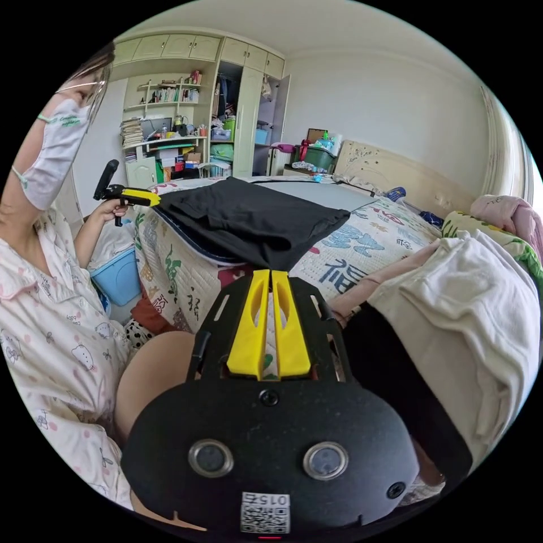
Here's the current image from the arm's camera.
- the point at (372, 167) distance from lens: 8.9 feet
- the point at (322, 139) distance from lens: 9.6 feet
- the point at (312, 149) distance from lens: 10.0 feet
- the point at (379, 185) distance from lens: 9.1 feet
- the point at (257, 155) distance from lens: 14.7 feet
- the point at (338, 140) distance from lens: 9.4 feet
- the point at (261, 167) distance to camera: 15.7 feet
